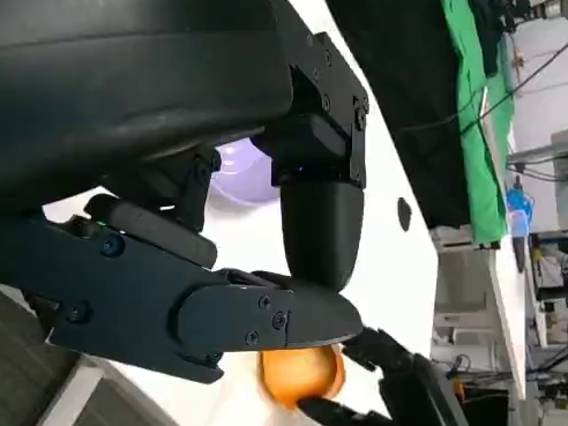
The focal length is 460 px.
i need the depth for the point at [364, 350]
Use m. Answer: Along the camera's viewing axis, the point at [364, 350] is 0.318 metres out.
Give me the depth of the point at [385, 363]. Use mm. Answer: Along the camera's viewing axis, the point at [385, 363] is 305 millimetres out.
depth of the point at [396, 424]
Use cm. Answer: The range from the camera to the point at [396, 424] is 29.7 centimetres.
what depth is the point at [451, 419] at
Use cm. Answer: From the lens, the point at [451, 419] is about 27.6 centimetres away.
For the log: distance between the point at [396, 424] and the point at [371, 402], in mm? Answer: The direct distance between the point at [396, 424] and the point at [371, 402] works out to 228 millimetres.
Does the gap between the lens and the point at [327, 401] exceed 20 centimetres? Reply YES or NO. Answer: YES
